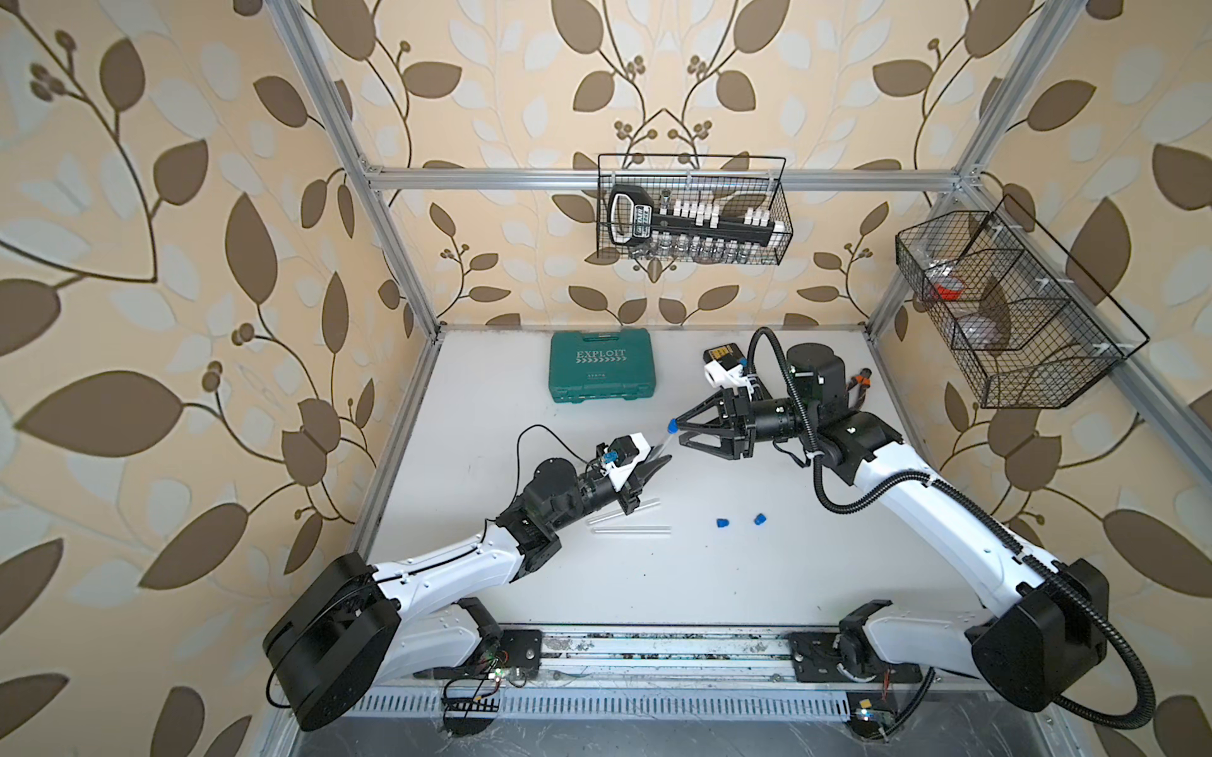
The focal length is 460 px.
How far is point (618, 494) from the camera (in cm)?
67.9
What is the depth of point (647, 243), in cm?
90.0
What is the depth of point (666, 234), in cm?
88.4
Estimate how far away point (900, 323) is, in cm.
117.4
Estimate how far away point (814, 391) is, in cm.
57.8
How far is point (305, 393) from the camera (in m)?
0.805
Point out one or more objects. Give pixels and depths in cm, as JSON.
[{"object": "black socket holder rail", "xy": [632, 219], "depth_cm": 86.3}, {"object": "aluminium frame post", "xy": [390, 222], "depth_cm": 102.0}]
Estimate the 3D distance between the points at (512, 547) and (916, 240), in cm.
87.9
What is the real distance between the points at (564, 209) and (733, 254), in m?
0.380
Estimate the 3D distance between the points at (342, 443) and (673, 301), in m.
0.804
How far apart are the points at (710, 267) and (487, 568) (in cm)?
83.6
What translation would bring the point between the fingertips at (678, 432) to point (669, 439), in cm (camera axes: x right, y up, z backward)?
-1.2, -1.1, -0.9
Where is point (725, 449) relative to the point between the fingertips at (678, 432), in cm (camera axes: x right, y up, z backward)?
6.8, -2.5, -0.1
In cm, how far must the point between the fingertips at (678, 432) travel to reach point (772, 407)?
13.4
